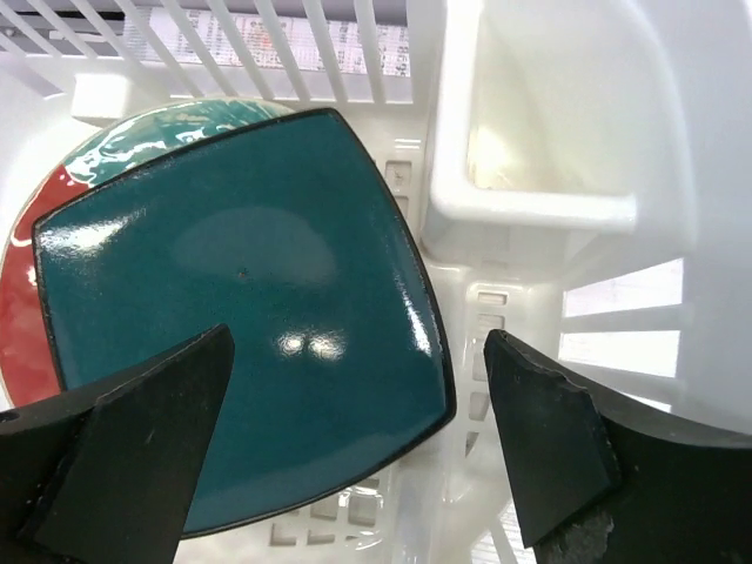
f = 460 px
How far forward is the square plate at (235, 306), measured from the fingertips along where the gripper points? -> Around 0.046 m forward.
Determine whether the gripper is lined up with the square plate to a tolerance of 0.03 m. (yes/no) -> No
